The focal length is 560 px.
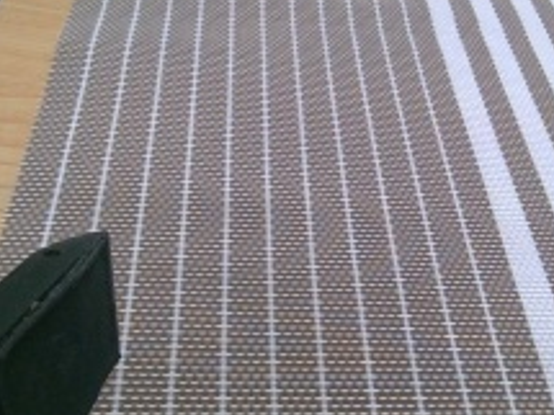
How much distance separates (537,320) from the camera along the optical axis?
6.30 inches

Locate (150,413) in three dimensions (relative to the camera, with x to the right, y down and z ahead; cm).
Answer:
(-3.0, 4.9, 13.2)

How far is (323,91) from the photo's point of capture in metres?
0.210

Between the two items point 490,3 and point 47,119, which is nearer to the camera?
point 47,119

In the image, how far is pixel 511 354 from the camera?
6.01 inches

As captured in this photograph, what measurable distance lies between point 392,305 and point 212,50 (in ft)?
0.396

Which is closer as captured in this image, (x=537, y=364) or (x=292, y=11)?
(x=537, y=364)

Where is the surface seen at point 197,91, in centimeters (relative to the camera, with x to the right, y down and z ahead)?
(-2.8, -4.1, 20.2)

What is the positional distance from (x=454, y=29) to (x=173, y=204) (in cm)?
15.4

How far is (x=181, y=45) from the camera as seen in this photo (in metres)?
0.217

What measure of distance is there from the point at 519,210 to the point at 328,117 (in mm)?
73

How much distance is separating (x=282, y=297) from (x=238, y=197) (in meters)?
0.037

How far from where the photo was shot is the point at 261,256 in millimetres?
163

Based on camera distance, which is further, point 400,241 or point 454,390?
point 400,241

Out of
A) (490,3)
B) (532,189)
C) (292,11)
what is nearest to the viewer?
(532,189)

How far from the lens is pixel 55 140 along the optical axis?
18.1 cm

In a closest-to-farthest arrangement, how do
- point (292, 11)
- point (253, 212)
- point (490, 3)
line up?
point (253, 212) < point (292, 11) < point (490, 3)

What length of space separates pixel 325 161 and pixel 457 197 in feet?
0.150

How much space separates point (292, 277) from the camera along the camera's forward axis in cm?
16.0

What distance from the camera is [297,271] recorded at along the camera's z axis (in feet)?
0.528

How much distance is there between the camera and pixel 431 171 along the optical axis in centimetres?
19.2

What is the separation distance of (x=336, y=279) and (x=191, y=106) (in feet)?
0.266

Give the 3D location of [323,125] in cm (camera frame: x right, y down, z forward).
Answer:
(1.7, -2.9, 19.9)
